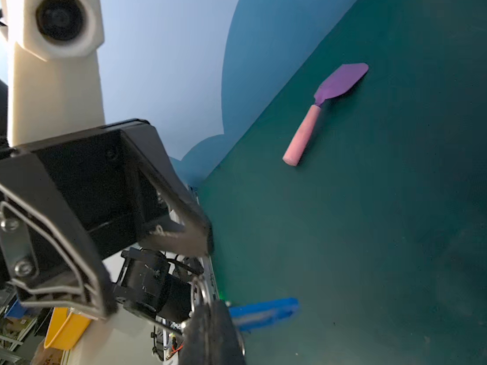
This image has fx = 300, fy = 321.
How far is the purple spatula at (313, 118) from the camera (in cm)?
50.2
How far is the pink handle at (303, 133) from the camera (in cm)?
48.0
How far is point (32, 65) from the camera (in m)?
0.14
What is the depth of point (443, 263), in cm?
27.4
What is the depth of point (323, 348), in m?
0.32
